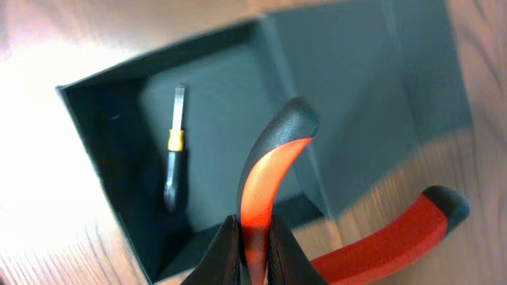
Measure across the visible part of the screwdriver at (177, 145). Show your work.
Actual size ≈ 14.8 cm
Edges: (171, 212), (183, 85)
Apparent size = sqrt((183 - 171)^2 + (212 - 85)^2) = 128 px
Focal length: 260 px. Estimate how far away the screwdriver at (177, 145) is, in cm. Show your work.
Distance from the camera = focal length * actual size / apparent size = 260 * 14.8 / 128 = 30.1 cm
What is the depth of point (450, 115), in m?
0.336
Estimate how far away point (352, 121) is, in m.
0.270
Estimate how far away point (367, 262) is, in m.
0.098
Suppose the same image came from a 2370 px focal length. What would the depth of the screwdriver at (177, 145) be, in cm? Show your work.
Distance from the camera = focal length * actual size / apparent size = 2370 * 14.8 / 128 = 274.0 cm
